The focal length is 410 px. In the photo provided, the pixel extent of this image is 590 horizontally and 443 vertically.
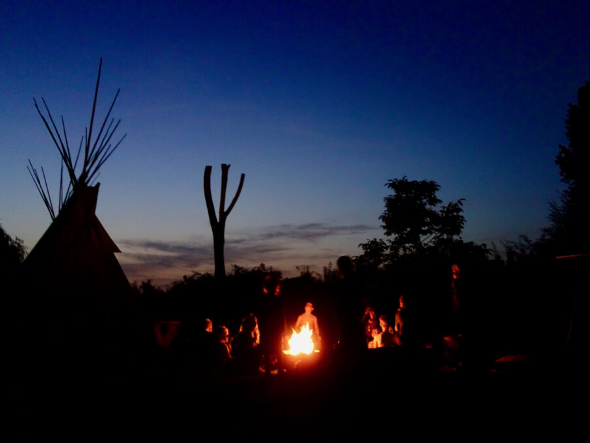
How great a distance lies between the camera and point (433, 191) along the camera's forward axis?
13368 millimetres

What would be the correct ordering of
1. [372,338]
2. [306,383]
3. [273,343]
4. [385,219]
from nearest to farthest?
1. [306,383]
2. [273,343]
3. [372,338]
4. [385,219]

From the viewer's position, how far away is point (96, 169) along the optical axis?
6980mm

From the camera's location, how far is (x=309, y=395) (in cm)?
433

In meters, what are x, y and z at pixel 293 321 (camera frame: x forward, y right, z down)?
(11.73, -0.04, 2.85)

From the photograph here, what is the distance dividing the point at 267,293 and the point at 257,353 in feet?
5.06

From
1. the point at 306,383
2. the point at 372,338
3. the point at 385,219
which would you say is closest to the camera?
the point at 306,383

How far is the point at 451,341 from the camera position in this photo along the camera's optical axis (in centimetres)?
669

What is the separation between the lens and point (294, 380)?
15.0 ft

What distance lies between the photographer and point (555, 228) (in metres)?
20.7

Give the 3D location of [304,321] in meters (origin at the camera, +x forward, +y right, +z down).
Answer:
(7.08, 0.16, 1.71)

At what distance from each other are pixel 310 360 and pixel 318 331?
2.81ft

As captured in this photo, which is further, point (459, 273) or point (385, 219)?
point (385, 219)

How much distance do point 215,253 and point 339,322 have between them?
744cm

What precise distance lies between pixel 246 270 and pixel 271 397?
10.9 m

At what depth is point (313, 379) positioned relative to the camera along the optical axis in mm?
4376

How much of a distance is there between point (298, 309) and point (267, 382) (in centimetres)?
744

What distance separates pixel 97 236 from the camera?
252 inches

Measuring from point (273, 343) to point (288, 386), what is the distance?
1.55 metres

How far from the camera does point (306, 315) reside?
23.4ft

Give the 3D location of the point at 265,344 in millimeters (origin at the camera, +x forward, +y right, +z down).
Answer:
(6180, -437, 1841)

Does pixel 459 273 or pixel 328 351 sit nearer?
pixel 328 351

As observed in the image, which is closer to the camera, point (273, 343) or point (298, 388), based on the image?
point (298, 388)
